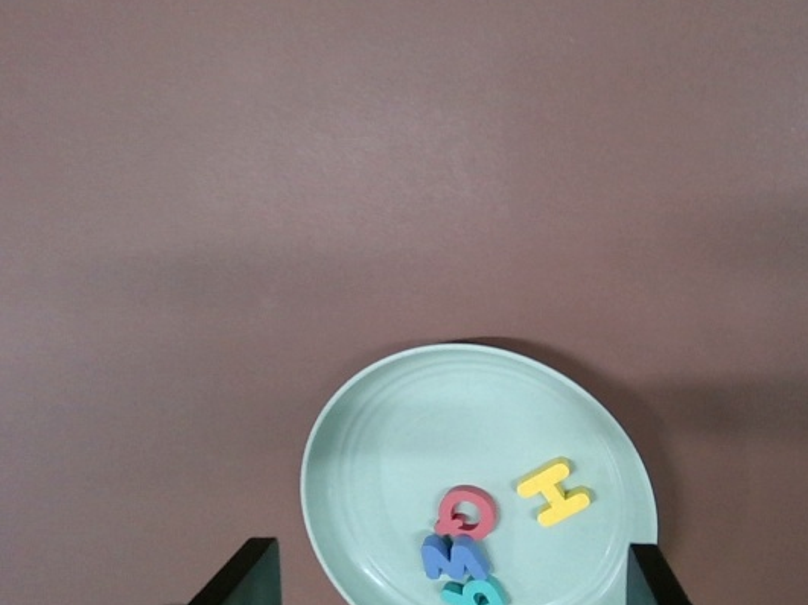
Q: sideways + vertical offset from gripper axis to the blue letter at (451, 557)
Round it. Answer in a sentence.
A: The alignment correction needed for the blue letter at (451, 557) in the end effector's frame is 1 cm left and 7 cm down.
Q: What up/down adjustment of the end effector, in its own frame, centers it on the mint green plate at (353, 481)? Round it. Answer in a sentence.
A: The up/down move of the end effector in its own frame that lines it up with the mint green plate at (353, 481) is 3 cm down.
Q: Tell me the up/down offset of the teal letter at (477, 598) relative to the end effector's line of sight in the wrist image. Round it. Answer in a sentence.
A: The up/down move of the end effector in its own frame that lines it up with the teal letter at (477, 598) is 10 cm down.
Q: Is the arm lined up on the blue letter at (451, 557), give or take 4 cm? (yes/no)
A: No
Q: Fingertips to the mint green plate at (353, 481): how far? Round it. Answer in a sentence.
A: Right now, the mint green plate at (353, 481) is 20 cm from the gripper tips.
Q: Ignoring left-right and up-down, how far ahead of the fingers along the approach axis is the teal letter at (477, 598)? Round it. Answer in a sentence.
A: Along the gripper's pointing direction, the teal letter at (477, 598) lies ahead of the fingertips by 18 cm.
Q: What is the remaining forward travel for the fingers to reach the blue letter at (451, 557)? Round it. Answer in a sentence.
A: The fingertips would draw level with the blue letter at (451, 557) after a forward move of 17 cm.
